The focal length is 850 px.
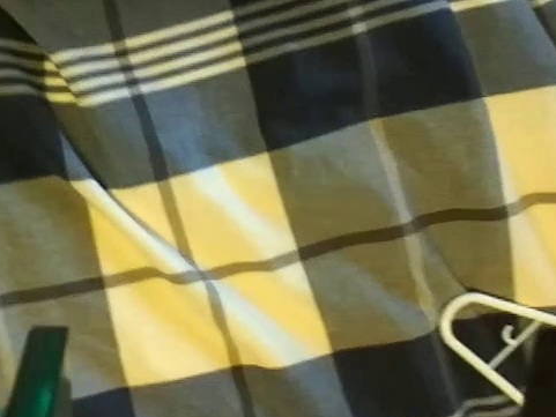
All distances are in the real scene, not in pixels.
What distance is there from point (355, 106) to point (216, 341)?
0.184 m

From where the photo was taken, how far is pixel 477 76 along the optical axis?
1.960 ft

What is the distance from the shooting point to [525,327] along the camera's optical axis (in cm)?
63.7

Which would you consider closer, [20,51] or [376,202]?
[20,51]

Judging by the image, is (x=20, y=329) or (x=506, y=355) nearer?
(x=20, y=329)

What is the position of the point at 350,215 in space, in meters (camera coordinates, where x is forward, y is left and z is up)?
(0.596, -0.048, -0.006)

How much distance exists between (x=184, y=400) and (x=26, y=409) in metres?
0.477

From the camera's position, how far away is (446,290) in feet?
2.029

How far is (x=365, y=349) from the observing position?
23.93 inches

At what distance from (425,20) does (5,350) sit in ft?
1.167

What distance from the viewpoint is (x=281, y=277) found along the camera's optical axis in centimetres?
59.4

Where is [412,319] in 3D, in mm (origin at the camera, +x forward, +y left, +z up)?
(612, -91, -78)

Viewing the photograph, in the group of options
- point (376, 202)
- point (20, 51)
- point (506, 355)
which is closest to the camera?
point (20, 51)

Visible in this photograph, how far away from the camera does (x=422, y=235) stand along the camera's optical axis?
0.609 m

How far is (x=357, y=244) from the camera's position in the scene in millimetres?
600

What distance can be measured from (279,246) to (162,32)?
0.164 m

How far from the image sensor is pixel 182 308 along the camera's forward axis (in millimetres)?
579

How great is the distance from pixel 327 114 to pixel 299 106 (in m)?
0.019

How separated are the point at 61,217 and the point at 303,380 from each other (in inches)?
8.04

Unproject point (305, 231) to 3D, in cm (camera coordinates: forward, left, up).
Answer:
(59.3, -1.7, -1.6)

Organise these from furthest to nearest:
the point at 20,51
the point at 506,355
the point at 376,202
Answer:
1. the point at 506,355
2. the point at 376,202
3. the point at 20,51

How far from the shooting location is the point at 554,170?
24.19 inches
